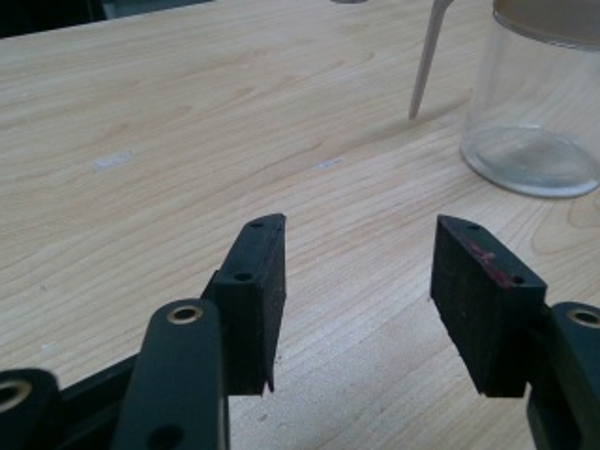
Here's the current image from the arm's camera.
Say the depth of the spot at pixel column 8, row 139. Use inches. 10.4 in
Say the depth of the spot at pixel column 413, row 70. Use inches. 12.6 in
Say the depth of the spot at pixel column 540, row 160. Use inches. 7.5 in
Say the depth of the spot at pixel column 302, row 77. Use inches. 12.4 in
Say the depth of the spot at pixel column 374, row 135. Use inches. 9.9 in
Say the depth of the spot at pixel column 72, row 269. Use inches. 7.2 in
